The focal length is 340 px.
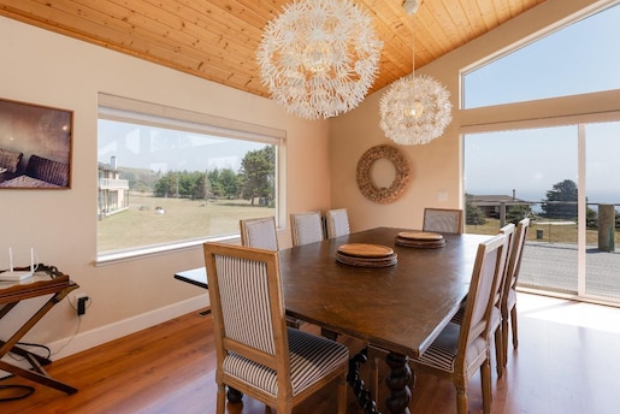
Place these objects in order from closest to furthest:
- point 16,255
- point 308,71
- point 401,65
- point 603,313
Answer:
point 308,71, point 16,255, point 603,313, point 401,65

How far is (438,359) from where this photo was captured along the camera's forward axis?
1.67 meters

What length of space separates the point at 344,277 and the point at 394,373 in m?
0.57

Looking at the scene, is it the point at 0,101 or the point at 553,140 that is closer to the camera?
the point at 0,101

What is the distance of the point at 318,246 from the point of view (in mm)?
2711

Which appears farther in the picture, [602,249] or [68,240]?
[602,249]

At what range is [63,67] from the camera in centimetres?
228

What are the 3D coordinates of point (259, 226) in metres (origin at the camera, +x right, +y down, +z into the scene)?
(-0.40, 0.15, 2.59)

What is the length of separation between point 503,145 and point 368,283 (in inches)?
134

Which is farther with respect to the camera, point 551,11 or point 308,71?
point 551,11

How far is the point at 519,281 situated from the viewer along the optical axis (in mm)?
4315

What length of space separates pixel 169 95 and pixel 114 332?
2.09m

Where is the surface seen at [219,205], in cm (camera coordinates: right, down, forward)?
(-105, -3, 385)

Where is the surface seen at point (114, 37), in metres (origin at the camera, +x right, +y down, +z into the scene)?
(-1.52, -1.31, 2.47)

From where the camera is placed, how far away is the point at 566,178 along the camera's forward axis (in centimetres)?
395

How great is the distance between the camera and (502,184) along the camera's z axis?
14.1 feet

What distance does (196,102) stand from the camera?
10.7ft

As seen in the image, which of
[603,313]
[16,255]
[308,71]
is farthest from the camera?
[603,313]

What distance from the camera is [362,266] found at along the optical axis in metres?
2.08

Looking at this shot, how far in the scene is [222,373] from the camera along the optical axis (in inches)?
62.1

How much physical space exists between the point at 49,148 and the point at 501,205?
467 centimetres

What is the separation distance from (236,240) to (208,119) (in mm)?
1376

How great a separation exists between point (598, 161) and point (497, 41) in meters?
1.73
